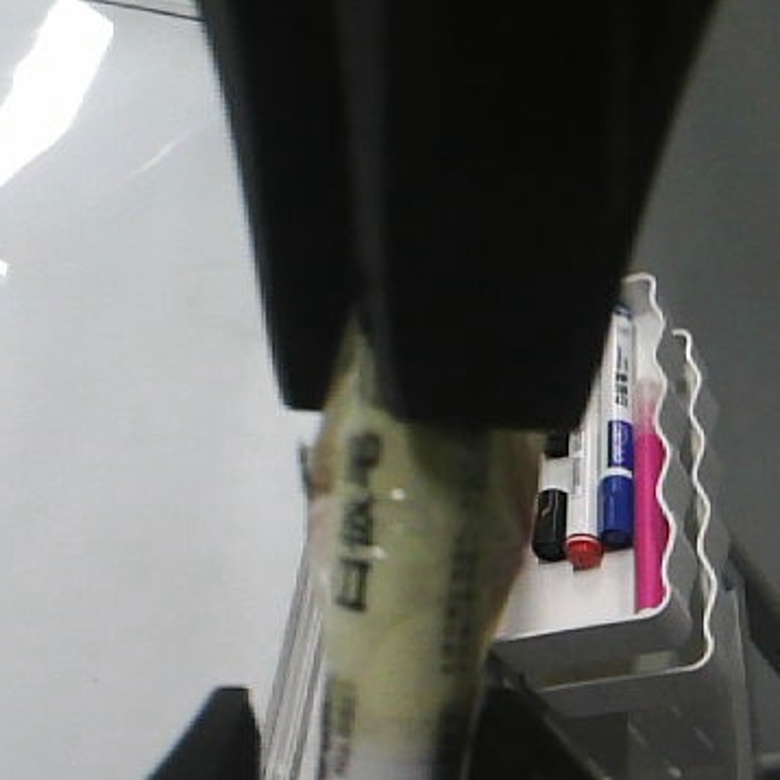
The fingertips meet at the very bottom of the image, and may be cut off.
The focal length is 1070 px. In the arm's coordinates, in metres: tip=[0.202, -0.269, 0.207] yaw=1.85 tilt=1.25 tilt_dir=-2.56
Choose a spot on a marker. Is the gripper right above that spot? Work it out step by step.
Marker: pixel (397, 637)
Where the gripper would land: (358, 765)
Error right in the picture ≈ 0.016 m
Error up in the picture ≈ 0.003 m
Picture right, in the arm's axes = (cos(yaw), sin(yaw)) = (cos(1.85), sin(1.85)) = (-0.276, 0.961)
Picture up, in the arm's axes = (-sin(yaw), cos(yaw)) = (-0.961, -0.276)
Move = error right × picture right + error up × picture up = 0.016 × (-0.276, 0.961) + 0.003 × (-0.961, -0.276) = (-0.007, 0.015) m
Goal = tip + move = (0.202, -0.269) + (-0.007, 0.015) = (0.195, -0.254) m
Length of the move = √((-0.007)² + 0.015²) = 0.017 m
Lined up (within 0.02 m)? 0.017 < 0.02, so yes
